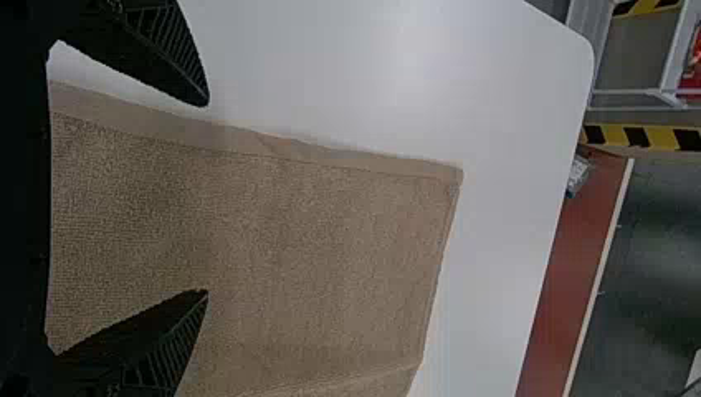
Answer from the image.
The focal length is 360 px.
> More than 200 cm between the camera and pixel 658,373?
yes
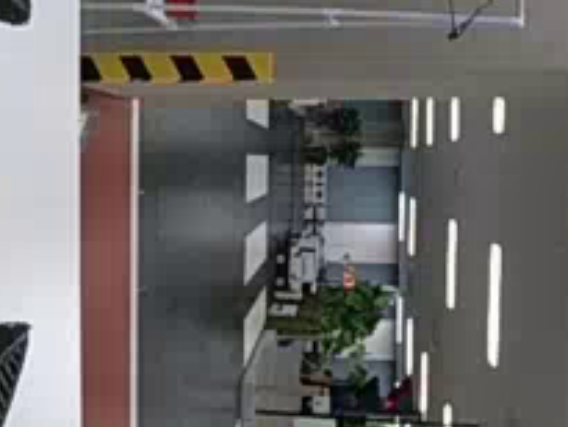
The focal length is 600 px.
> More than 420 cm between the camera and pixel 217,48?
no
